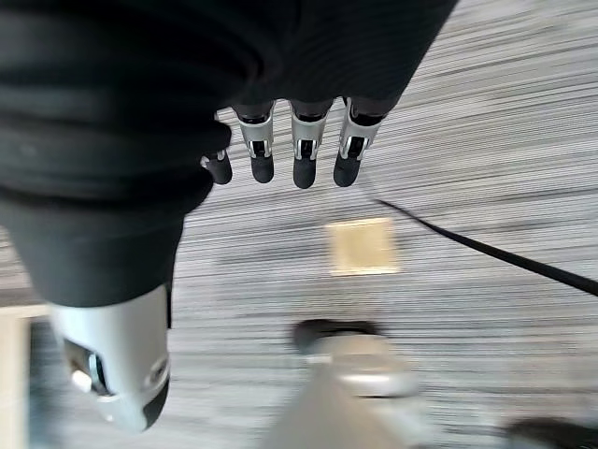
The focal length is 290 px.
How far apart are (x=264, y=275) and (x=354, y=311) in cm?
18.6

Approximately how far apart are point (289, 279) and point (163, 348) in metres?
0.50

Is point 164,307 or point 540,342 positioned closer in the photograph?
point 164,307

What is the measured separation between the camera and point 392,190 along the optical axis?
21.19 inches

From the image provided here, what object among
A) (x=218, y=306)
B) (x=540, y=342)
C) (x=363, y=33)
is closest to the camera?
(x=363, y=33)

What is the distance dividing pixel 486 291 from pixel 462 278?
0.04 m

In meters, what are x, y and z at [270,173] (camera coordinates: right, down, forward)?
(-0.009, -0.042, 0.191)

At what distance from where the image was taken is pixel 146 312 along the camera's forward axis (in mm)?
71

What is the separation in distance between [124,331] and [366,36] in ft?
0.28

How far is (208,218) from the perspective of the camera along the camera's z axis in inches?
25.28

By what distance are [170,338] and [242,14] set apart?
27.13 inches

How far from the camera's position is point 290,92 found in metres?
0.08

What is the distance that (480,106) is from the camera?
0.51 meters

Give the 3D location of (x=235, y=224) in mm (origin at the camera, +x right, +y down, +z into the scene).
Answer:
(-104, -31, 622)

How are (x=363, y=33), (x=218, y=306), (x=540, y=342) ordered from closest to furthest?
(x=363, y=33) → (x=540, y=342) → (x=218, y=306)

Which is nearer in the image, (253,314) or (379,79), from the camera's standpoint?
(379,79)

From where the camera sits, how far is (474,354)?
490 millimetres

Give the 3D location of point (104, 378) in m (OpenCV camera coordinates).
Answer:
(-0.042, 0.032, 0.068)

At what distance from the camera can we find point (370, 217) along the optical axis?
0.55 m

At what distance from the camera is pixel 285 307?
0.57 meters

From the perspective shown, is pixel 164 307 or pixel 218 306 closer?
pixel 164 307

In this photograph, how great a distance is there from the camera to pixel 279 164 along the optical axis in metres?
0.60
